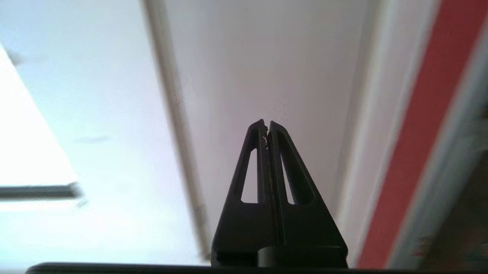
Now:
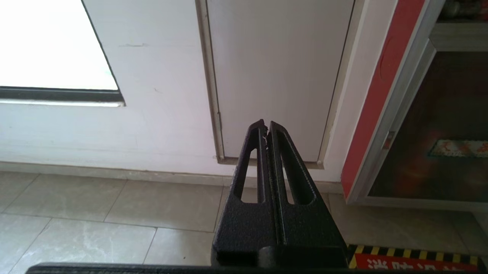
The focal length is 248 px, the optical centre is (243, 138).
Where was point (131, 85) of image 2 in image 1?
[94, 182]
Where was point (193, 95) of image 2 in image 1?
[171, 190]
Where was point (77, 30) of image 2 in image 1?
[27, 122]
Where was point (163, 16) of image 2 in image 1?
[128, 107]
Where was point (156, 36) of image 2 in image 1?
[121, 129]
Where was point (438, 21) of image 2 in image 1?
[483, 116]
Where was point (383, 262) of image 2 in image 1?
out of view
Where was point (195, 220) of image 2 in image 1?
out of view
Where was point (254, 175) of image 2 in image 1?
hidden
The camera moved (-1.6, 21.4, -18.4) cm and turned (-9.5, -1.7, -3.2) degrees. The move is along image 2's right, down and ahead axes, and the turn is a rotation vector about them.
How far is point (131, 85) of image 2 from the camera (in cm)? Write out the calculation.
Same point in image 1: (94, 182)
Lens distortion: small
Corrected for the turn = (94, 182) rotated by (9.5, 1.7, 3.2) degrees = (105, 132)
Disparity in y = 132 - 85 = 47 px
Pixels from centre = 132 - 138 = -6 px
Depth = (focal length · move down - pixels from centre · move ahead) / disparity = (248 · 21.4 - (-6) · (-18.4)) / 47 = (5307.2 - 110.4) / 47 = 5196.8 / 47 = 110.6 cm
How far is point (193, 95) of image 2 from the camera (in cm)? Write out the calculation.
Same point in image 1: (171, 190)
Lens distortion: small
Corrected for the turn = (171, 190) rotated by (9.5, 1.7, 3.2) degrees = (179, 144)
Disparity in y = 144 - 95 = 49 px
Pixels from centre = 144 - 138 = 6 px
Depth = (focal length · move down - pixels from centre · move ahead) / disparity = (248 · 21.4 - 6 · (-18.4)) / 49 = (5307.2 - (-110.4)) / 49 = 5417.6 / 49 = 110.6 cm
